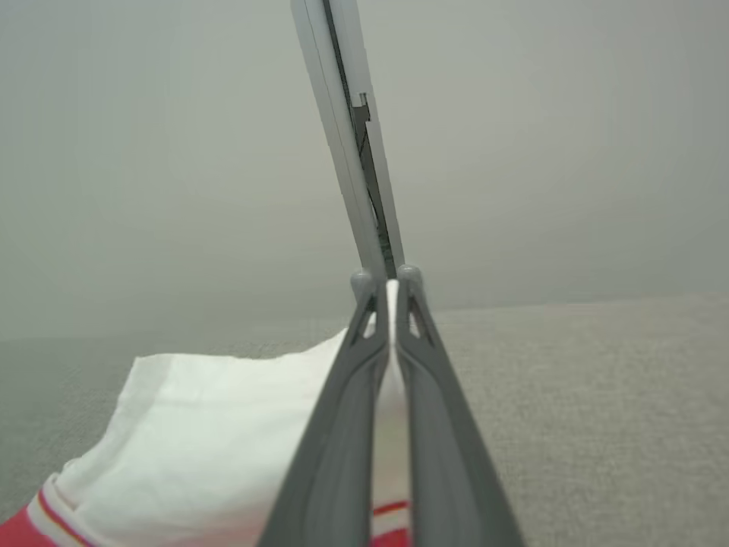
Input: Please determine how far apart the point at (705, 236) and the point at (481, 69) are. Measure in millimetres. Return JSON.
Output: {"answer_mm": 380}
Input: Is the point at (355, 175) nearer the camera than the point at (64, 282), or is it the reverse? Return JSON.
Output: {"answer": "point at (355, 175)"}
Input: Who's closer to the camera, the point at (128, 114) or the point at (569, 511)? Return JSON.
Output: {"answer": "point at (569, 511)"}
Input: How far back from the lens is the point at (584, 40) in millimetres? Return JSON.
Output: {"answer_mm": 386}
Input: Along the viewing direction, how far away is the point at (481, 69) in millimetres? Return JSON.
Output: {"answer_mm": 426}
